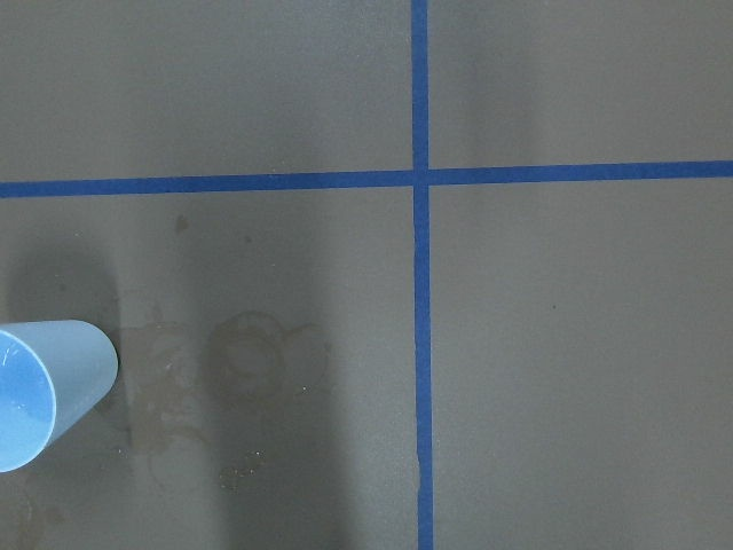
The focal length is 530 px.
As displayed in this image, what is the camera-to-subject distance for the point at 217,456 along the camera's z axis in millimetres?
351

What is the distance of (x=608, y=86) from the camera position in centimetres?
32.1

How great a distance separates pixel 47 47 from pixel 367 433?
0.32 m

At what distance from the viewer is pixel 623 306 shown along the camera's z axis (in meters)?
0.33

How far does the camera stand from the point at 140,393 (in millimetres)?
351

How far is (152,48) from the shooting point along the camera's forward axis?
333 millimetres

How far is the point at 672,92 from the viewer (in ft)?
1.05

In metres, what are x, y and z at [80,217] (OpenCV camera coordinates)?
(-0.186, -0.036, 0.344)

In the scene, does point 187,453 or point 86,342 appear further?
point 187,453

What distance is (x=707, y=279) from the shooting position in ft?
1.07

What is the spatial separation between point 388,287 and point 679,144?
0.20 m

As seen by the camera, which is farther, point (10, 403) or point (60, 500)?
point (60, 500)

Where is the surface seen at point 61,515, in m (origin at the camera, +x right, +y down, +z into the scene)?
(-0.209, 0.166, 0.360)

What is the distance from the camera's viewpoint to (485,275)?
33.4 cm

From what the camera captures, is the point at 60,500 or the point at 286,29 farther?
the point at 60,500

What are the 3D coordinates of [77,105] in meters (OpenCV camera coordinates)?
(-0.186, -0.107, 0.338)

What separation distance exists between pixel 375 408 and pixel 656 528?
199 millimetres

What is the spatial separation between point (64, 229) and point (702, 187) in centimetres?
40.5

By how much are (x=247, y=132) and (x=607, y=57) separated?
22.6cm

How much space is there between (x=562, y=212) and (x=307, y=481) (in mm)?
240

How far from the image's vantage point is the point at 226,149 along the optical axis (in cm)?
33.5
